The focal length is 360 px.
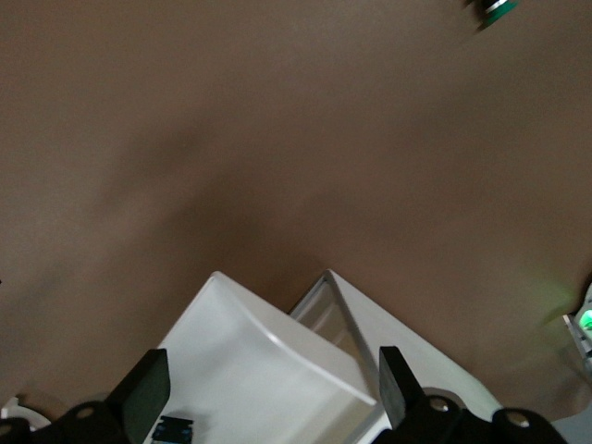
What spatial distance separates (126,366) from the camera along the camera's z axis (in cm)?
56.9

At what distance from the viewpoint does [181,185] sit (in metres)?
0.499

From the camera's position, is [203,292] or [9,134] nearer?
[203,292]

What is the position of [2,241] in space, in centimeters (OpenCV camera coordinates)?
(-41.5, 2.6, 49.7)

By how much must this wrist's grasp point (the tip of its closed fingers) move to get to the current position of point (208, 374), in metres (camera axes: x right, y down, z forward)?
(-0.074, 0.082, 0.172)

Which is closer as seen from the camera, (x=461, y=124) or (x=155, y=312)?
(x=461, y=124)

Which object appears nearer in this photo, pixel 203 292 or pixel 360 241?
pixel 203 292

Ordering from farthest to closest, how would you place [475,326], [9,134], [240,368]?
1. [475,326]
2. [9,134]
3. [240,368]

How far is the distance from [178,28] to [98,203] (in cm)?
25.7

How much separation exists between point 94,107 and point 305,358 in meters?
0.416

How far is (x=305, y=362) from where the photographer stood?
0.896 ft

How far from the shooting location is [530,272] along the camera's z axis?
589 mm

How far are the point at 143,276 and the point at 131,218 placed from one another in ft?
0.291

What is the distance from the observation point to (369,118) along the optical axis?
1.635 feet

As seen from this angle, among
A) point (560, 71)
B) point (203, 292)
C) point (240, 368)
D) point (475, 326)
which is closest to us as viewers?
point (203, 292)

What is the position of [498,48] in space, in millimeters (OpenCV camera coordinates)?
(275, -241, 487)

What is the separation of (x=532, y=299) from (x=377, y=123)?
40.6 cm

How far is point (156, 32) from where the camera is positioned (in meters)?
0.446

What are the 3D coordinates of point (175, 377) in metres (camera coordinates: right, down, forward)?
(-0.115, 0.145, 0.334)

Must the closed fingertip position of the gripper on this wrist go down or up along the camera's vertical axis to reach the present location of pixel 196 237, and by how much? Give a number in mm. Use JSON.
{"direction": "up", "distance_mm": 40}

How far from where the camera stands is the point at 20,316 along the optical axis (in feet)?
1.739

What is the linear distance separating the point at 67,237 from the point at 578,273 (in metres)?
0.807

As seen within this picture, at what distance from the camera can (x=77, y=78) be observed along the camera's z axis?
17.73 inches

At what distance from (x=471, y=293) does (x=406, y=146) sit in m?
0.272

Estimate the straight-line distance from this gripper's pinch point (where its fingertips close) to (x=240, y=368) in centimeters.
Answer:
19.6

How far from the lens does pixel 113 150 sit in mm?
478

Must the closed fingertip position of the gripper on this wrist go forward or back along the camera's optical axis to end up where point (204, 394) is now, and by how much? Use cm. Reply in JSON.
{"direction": "forward", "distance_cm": 17.8}
